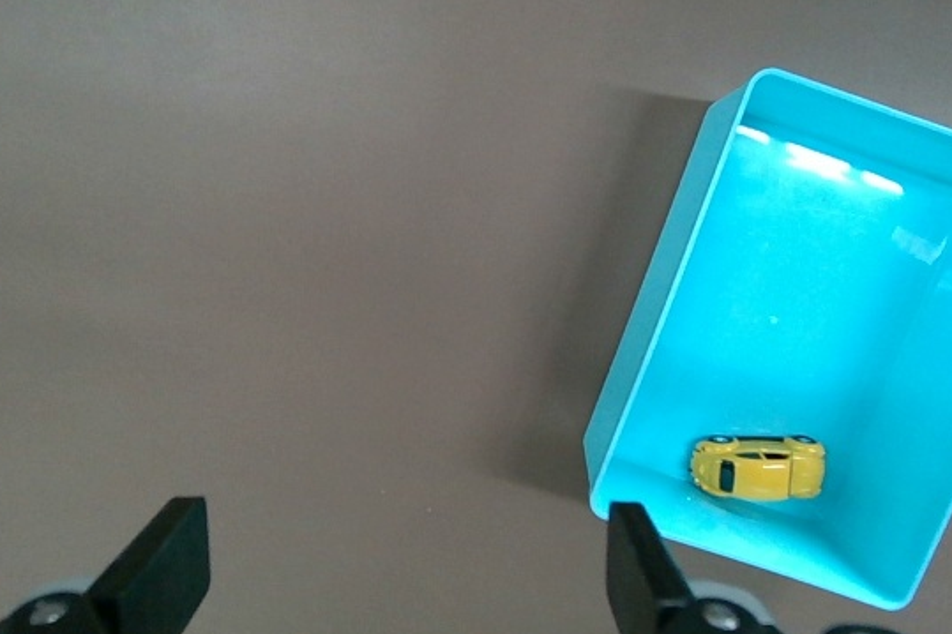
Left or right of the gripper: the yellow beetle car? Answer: Confirmed: right.
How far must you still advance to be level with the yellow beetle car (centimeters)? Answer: The yellow beetle car is 34.8 centimeters ahead.
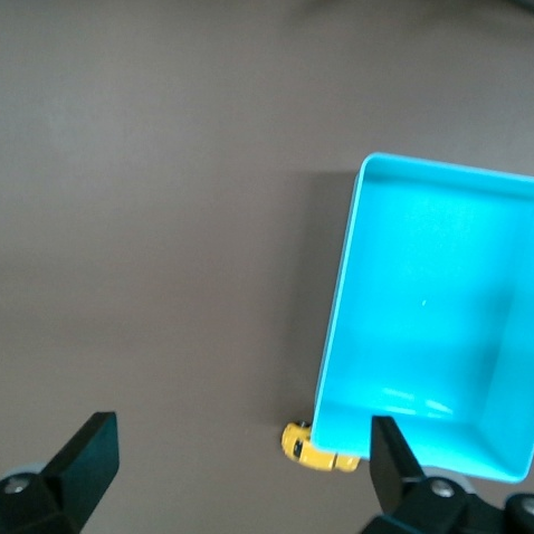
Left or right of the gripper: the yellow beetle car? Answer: Confirmed: right.
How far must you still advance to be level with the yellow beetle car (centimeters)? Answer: The yellow beetle car is 36.3 centimeters ahead.
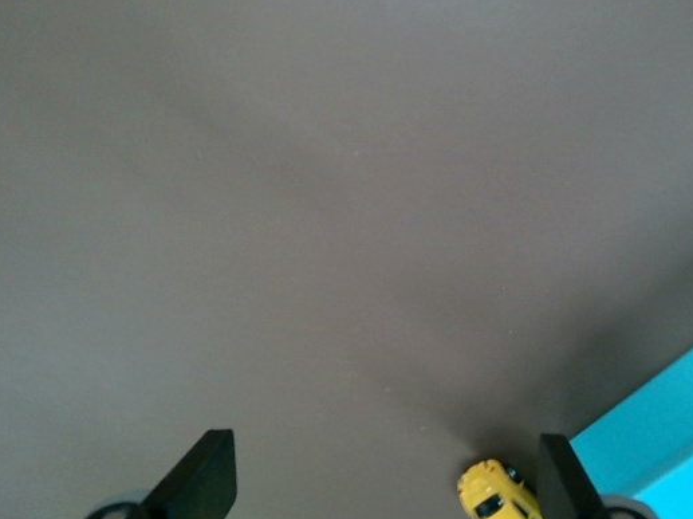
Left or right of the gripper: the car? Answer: Confirmed: right.
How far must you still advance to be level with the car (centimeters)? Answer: The car is 20.0 centimeters ahead.
